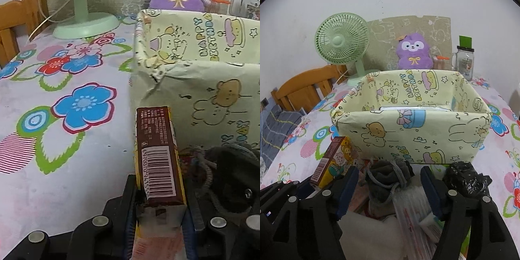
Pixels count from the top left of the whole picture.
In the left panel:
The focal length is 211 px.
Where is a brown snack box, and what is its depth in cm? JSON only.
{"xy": [158, 158], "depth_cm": 10.2}
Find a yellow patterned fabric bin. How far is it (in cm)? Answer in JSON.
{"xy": [223, 93], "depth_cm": 14.1}
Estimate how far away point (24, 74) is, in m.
0.309
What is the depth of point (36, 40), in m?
0.433
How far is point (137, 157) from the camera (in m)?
0.104
